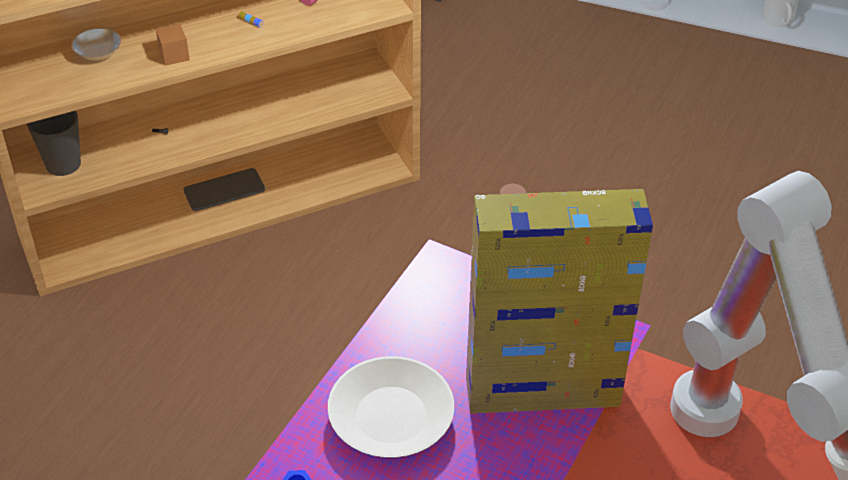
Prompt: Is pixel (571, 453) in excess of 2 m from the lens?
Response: no

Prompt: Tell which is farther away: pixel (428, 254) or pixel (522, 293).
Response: pixel (428, 254)

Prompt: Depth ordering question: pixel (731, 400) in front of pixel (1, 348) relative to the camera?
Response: yes

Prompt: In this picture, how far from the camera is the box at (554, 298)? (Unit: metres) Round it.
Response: approximately 1.4 m

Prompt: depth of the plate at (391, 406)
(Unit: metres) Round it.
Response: approximately 1.6 m

